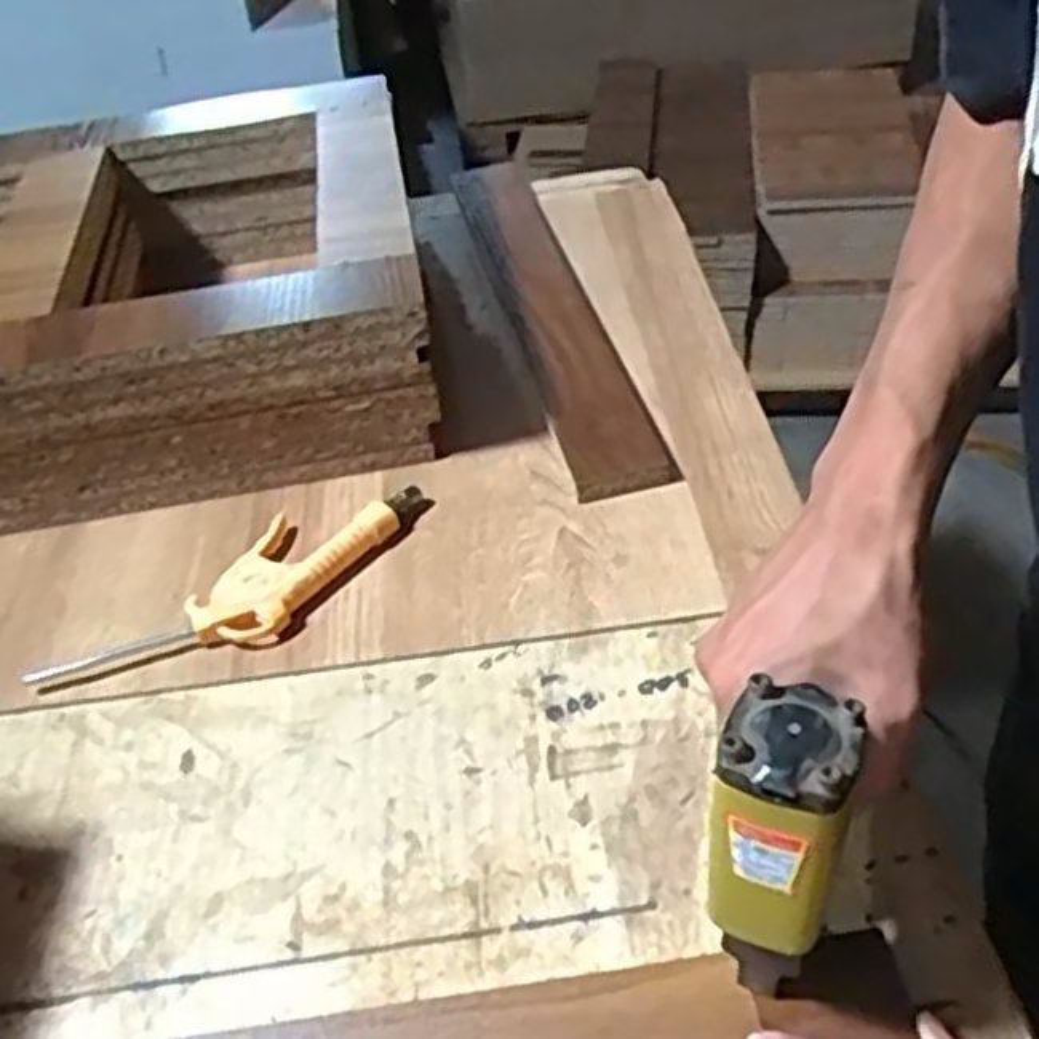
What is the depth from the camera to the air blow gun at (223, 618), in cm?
64.9
